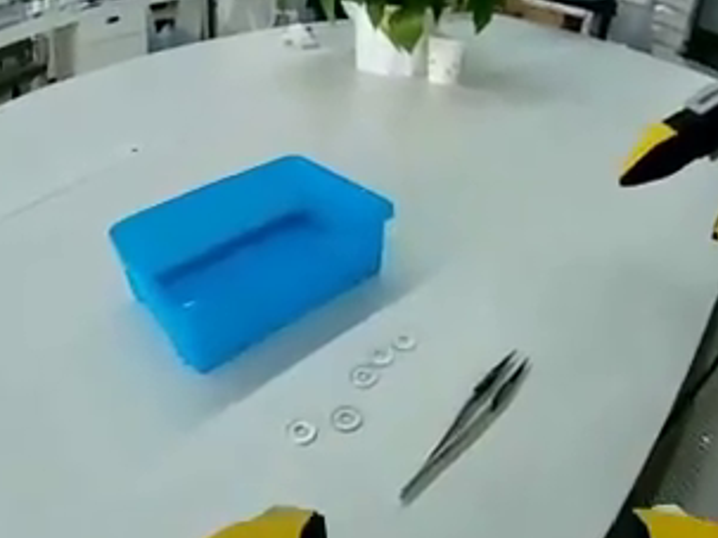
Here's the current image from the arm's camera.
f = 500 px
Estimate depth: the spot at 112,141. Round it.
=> around 23 inches
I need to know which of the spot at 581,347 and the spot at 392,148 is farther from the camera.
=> the spot at 392,148
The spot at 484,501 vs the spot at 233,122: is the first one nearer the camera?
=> yes
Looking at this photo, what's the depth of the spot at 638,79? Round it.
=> around 41 inches
